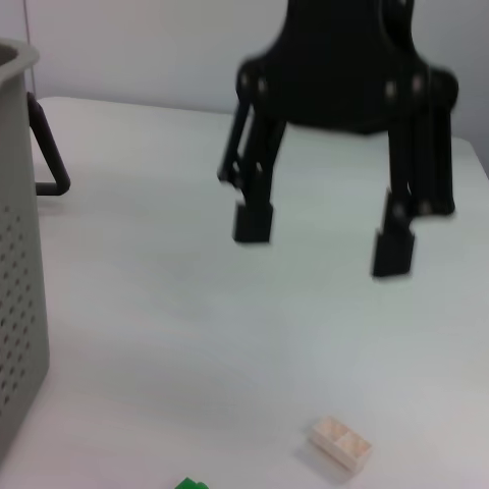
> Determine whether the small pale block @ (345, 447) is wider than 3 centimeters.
No.
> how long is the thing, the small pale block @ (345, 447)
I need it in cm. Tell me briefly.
Approximately 3 centimeters.
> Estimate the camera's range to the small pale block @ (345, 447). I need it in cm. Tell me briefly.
About 33 centimeters from the camera.
